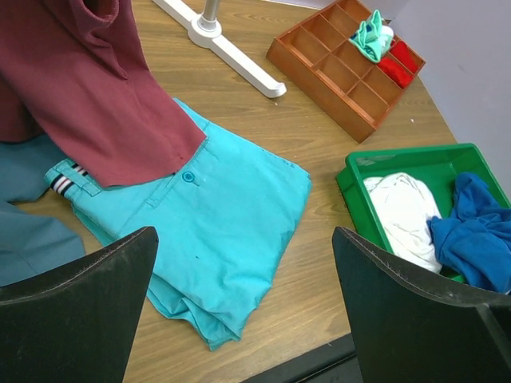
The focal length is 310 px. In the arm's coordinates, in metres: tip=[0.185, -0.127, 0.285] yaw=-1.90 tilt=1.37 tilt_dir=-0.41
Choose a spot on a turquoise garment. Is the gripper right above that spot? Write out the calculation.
Turquoise garment: pixel (226, 215)
Spot straight below the gripper: (170, 306)
Gap right in the picture ~ 0.059 m
Gap up in the picture ~ 0.121 m
Picture right, in the arm's axes = (cos(yaw), sin(yaw)) = (cos(-1.90), sin(-1.90)) = (-0.323, -0.946)
Picture up, in the arm's axes = (-sin(yaw), cos(yaw)) = (0.946, -0.323)
Move = gap right * picture right + gap up * picture up = 0.059 * (-0.323, -0.946) + 0.121 * (0.946, -0.323) = (0.095, -0.095) m
Goal = tip + move = (0.185, -0.127) + (0.095, -0.095) = (0.280, -0.222) m
Distance to move = sqrt(0.095**2 + (-0.095)**2) = 0.134 m
Lined up (within 0.02 m)? 0.134 >= 0.02, so no
